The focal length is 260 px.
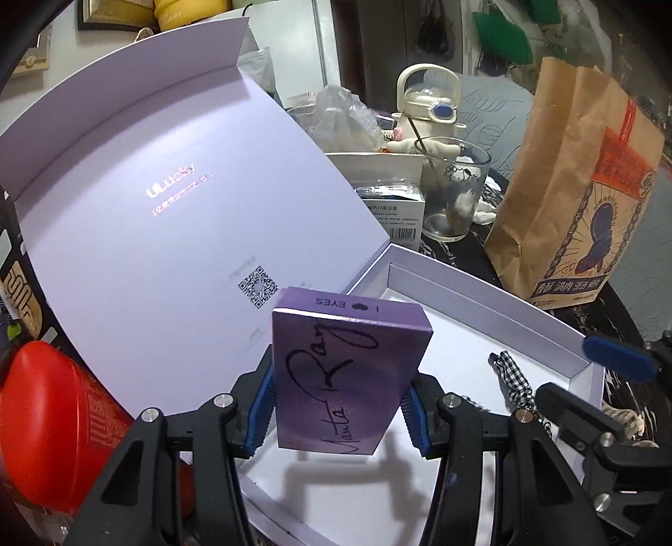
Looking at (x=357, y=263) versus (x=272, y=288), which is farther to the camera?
(x=357, y=263)

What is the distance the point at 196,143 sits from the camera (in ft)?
0.444

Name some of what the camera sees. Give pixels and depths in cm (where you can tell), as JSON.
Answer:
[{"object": "gift box lid", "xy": [168, 218], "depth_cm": 12.3}, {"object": "cream kettle", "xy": [429, 109], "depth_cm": 25.3}, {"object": "open white gift box", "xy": [483, 290], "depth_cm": 17.7}, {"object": "red container", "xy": [51, 424]}]

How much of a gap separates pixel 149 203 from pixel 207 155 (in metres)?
0.050

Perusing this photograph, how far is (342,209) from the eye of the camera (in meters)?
0.187

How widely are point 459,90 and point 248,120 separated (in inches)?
11.96

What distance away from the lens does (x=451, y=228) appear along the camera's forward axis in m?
0.281

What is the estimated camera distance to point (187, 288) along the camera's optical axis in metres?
0.125

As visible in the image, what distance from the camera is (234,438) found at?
63 millimetres

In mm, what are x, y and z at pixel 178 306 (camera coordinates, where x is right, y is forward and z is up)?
(-85, 121, -12)

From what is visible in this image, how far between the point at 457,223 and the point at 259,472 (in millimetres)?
319

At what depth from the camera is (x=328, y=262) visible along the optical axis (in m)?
0.174

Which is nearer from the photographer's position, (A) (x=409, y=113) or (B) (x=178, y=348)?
(B) (x=178, y=348)

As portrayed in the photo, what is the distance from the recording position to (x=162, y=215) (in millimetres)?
121

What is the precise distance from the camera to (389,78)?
7.526ft

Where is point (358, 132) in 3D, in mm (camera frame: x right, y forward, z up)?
(28, 270, 181)

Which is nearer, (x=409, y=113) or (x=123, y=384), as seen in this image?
(x=123, y=384)

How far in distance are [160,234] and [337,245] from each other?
0.117 m
